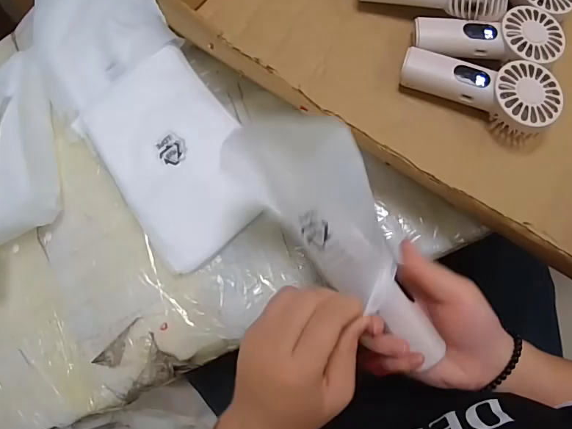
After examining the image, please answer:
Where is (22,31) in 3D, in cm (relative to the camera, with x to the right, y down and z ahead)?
(-33.1, -21.0, 45.1)

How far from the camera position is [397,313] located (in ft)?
0.951

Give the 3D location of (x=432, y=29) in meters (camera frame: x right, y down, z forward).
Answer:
(0.126, -0.160, 0.353)

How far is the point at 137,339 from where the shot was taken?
0.353m

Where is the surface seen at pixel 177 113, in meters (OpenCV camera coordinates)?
(-0.096, -0.086, 0.382)

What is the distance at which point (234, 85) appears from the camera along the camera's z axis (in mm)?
391

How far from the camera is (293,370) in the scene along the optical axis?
253mm

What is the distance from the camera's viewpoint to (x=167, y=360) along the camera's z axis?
1.152 ft

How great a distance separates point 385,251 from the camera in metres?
0.296

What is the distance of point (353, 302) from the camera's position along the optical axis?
26.7 centimetres

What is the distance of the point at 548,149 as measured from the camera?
34.7 centimetres

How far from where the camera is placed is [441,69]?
0.340 metres
